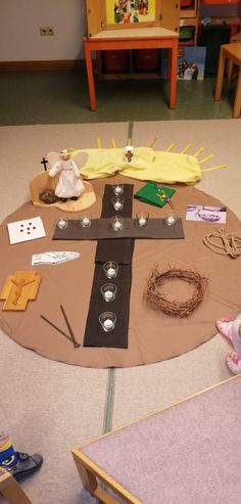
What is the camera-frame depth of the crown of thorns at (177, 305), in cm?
173.1
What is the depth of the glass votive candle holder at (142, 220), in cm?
211.7
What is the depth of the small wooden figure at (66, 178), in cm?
216.8
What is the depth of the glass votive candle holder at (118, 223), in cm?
208.6
